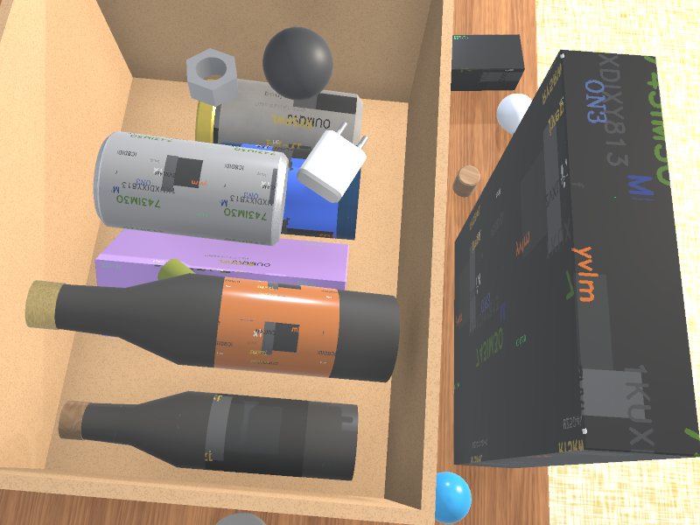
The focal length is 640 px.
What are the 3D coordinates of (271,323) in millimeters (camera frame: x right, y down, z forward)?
(-49, 38, 399)

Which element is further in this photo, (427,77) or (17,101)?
(427,77)

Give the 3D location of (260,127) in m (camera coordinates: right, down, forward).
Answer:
(-0.074, -0.111, 0.527)

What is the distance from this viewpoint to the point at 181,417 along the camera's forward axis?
489 mm

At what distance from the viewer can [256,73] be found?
2.086 feet

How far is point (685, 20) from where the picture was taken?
1.519 meters

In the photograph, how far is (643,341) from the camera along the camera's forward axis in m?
0.290

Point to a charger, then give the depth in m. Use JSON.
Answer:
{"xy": [332, 164], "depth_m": 0.462}

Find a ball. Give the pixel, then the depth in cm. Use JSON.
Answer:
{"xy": [451, 498], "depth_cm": 50.5}

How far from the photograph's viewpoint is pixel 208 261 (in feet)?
1.655

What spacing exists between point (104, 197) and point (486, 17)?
48.1 centimetres

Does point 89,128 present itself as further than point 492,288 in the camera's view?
Yes

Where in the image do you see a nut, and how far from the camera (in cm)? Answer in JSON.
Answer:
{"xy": [212, 66], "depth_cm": 52.9}

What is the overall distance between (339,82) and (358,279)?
200 mm

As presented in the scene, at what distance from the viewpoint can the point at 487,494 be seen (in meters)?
0.544

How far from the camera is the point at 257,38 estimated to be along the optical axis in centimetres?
58.3

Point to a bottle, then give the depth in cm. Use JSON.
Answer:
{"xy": [227, 432], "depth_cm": 48.8}

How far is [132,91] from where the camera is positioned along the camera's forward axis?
0.654 metres

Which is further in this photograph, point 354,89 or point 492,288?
point 354,89

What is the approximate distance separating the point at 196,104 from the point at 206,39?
0.258ft

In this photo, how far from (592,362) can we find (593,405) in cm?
1.9
